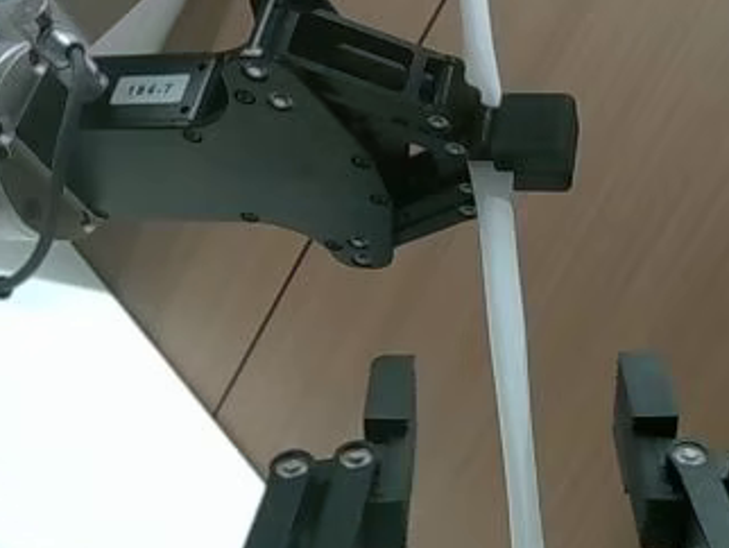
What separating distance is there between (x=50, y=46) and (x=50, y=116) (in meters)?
0.022

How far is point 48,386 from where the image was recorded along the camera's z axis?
74.9 centimetres

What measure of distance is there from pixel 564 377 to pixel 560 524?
0.090 meters

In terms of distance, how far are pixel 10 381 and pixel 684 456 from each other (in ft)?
2.173

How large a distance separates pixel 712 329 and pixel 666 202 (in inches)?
3.52

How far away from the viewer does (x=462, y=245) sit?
65.0cm

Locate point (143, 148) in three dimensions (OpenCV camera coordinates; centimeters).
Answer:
(-5.9, -3.4, 24.6)

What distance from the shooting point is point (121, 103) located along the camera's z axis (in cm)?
24.4

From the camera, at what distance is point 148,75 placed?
245 mm

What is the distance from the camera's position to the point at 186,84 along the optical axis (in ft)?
0.781

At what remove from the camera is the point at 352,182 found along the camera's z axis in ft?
0.782

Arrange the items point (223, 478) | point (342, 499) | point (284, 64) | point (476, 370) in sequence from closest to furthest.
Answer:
point (342, 499) < point (284, 64) < point (476, 370) < point (223, 478)

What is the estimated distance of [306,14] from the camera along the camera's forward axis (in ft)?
0.695

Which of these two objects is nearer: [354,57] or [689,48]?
[354,57]

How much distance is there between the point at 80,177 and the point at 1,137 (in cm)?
2.3

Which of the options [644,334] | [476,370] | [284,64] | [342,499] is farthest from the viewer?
[476,370]

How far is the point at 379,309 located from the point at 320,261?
0.327 ft

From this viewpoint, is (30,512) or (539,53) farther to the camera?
(539,53)

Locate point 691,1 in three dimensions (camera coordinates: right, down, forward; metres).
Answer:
(0.215, -0.180, 0.563)

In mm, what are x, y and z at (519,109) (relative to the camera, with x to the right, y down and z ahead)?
(40, -43, 227)

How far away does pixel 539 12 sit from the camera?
0.661m

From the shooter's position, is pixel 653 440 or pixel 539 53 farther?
pixel 539 53

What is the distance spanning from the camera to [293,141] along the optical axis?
0.752 ft
